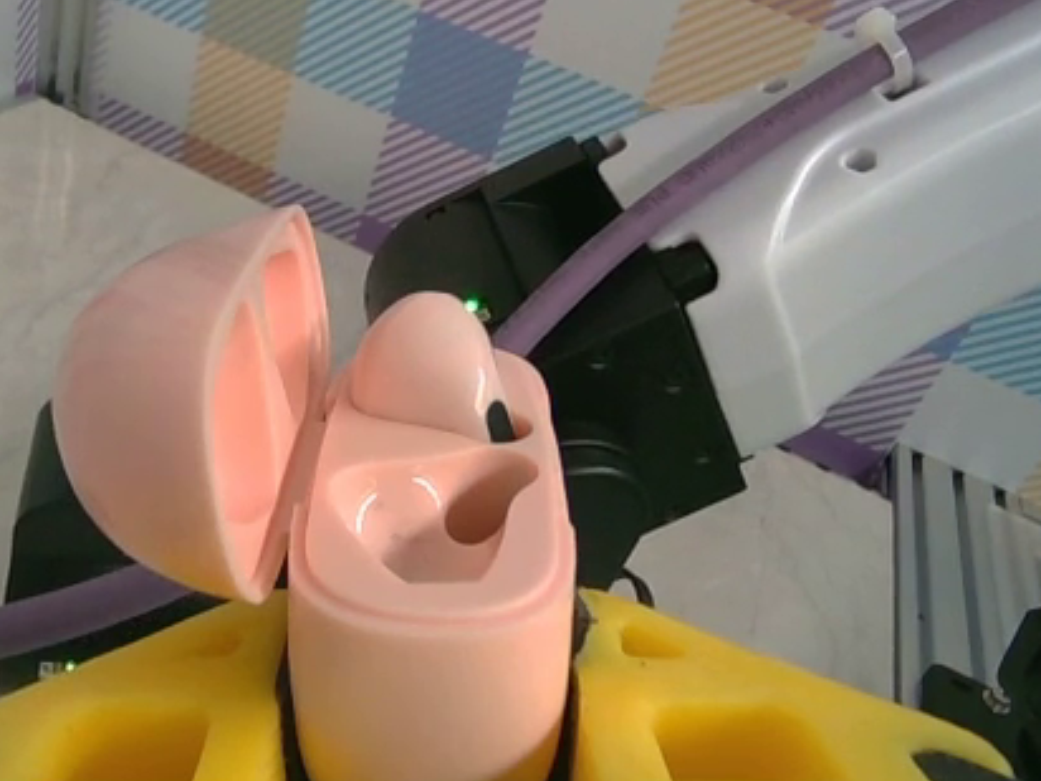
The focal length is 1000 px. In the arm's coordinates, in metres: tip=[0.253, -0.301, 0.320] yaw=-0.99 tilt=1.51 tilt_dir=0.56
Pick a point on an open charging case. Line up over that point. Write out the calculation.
Open charging case: at (425, 638)
Spot straight below the gripper: (431, 651)
Gap right in the picture ≈ -0.007 m
Gap up in the picture ≈ -0.019 m
Picture right, in the arm's axes = (cos(yaw), sin(yaw)) = (cos(-0.99), sin(-0.99)) = (0.549, -0.836)
Picture up, in the arm's axes = (-sin(yaw), cos(yaw)) = (0.836, 0.549)
Move = gap right × picture right + gap up × picture up = -0.007 × (0.549, -0.836) + (-0.019) × (0.836, 0.549) = (-0.020, -0.005) m
Goal = tip + move = (0.253, -0.301) + (-0.020, -0.005) = (0.233, -0.306) m
Distance to move = √((-0.020)² + (-0.005)²) = 0.021 m
Lined up before moving (within 0.02 m)? 0.021 ≥ 0.02, so no
